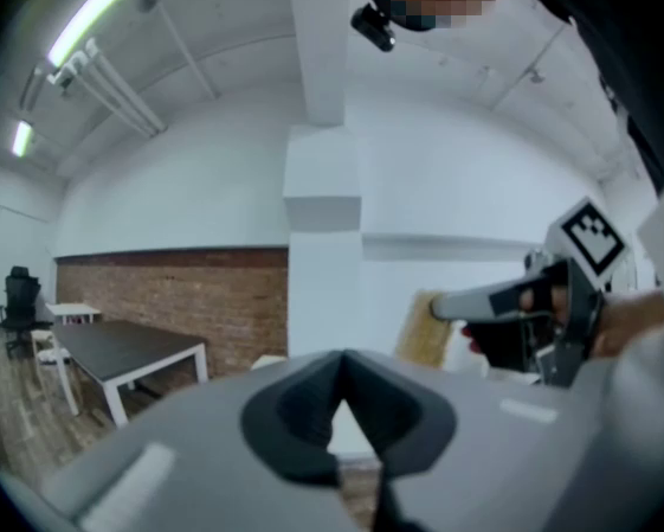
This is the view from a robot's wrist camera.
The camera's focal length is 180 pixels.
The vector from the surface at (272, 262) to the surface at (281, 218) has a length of 299 millimeters.
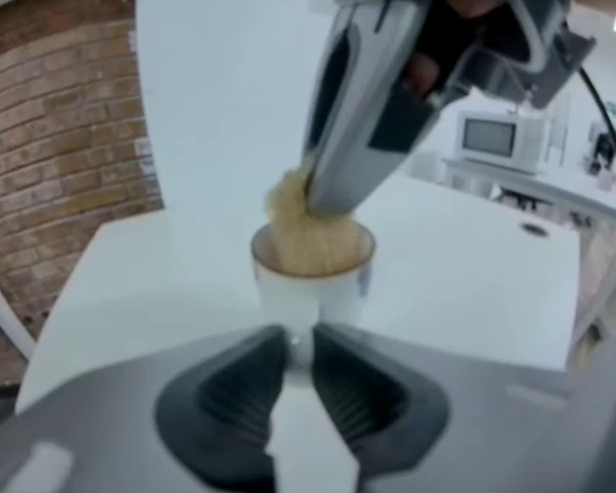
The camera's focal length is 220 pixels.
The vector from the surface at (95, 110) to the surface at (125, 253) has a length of 462 millimeters.
